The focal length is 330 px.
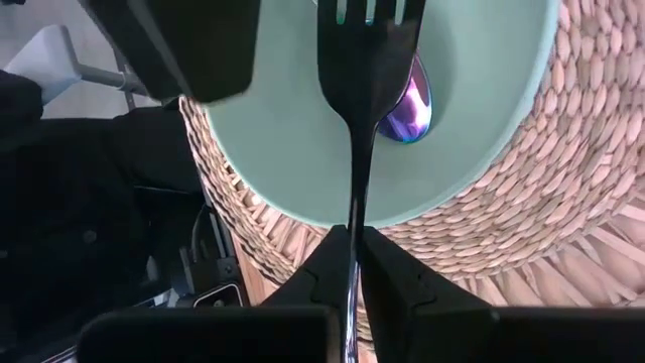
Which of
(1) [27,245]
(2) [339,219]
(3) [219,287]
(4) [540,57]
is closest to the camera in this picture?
(4) [540,57]

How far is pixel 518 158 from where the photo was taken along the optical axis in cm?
16.5

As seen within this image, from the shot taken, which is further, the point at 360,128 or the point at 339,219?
the point at 339,219

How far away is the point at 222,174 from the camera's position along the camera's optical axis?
281mm

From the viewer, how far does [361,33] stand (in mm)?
88

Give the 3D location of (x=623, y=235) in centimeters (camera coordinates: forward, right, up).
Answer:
(14.7, 13.7, -2.4)

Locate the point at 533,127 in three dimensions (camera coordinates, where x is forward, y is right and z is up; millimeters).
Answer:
(160, 104, 27)

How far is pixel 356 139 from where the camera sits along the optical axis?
9.4 centimetres

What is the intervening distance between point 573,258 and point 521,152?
5.8 centimetres

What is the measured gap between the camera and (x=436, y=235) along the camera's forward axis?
19.3 centimetres

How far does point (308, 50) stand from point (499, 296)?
0.174 metres

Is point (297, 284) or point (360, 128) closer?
point (297, 284)

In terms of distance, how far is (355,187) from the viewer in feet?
0.323

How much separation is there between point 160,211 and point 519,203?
680 millimetres

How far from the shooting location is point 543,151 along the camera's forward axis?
0.159 meters

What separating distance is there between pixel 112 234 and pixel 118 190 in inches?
3.36

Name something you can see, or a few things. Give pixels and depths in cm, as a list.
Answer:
- dark fork [365, 61]: 8.9 cm
- purple spoon [412, 101]: 17.4 cm
- pale green bowl [292, 160]: 17.5 cm

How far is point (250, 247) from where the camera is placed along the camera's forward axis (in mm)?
274
